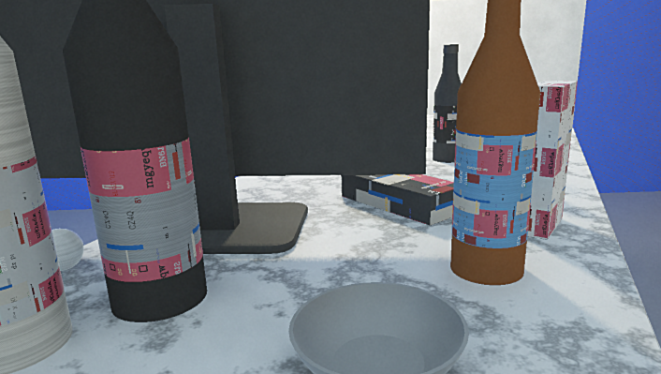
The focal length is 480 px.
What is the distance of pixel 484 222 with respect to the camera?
1.499 feet

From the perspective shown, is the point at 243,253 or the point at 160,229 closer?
the point at 160,229

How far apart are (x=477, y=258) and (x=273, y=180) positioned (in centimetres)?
49.2

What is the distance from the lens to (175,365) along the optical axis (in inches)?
14.64

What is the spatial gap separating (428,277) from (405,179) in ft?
0.782

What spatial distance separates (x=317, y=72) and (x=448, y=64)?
1.448 ft

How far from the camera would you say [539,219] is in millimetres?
573

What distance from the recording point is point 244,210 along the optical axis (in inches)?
27.32

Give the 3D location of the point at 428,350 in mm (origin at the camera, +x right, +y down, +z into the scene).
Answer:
(75, 124, 363)

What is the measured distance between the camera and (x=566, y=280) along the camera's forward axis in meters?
0.474

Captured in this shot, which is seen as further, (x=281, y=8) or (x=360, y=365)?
(x=281, y=8)

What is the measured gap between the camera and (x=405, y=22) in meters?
0.558

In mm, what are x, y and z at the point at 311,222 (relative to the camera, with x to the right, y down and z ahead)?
(-26, 49, 664)

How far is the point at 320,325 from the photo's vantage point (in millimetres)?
383

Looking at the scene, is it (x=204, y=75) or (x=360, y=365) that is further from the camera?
(x=204, y=75)

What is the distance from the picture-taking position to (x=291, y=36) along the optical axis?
1.881 ft

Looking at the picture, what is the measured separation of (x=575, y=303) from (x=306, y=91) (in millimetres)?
373
